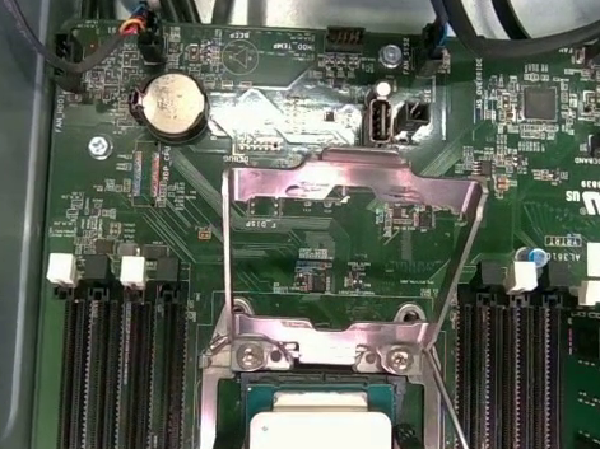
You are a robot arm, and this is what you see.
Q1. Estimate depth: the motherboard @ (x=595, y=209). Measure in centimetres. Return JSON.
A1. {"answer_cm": 17.2}

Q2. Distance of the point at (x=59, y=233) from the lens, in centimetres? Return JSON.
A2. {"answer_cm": 16.0}

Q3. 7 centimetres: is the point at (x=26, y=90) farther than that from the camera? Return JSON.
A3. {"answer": true}

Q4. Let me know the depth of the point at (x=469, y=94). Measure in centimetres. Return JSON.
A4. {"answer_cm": 17.5}

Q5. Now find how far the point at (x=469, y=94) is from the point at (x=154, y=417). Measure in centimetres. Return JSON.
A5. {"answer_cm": 14.8}

